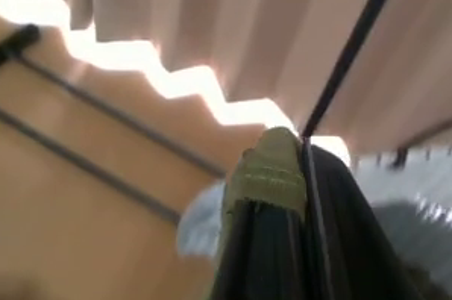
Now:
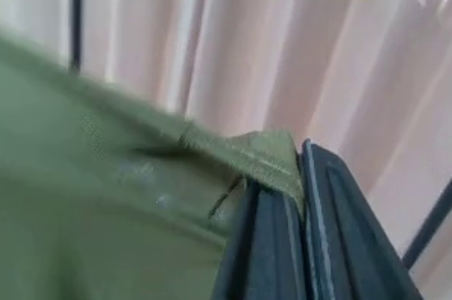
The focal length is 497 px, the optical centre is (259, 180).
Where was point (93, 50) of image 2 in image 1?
out of view
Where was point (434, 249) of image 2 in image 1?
[374, 73]
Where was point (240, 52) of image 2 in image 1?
out of view
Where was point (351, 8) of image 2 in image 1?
out of view
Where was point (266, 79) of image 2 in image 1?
out of view
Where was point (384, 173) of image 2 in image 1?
out of view
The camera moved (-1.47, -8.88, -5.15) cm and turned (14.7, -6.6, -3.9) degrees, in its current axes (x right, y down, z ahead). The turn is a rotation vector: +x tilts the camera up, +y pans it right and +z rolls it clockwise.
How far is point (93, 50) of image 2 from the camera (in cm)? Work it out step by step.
Match in image 1: out of view, so can't triangulate
Depth ≈ 118.7 cm
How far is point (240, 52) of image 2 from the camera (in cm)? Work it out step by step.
Match in image 1: out of view, so can't triangulate
Depth ≈ 100.2 cm
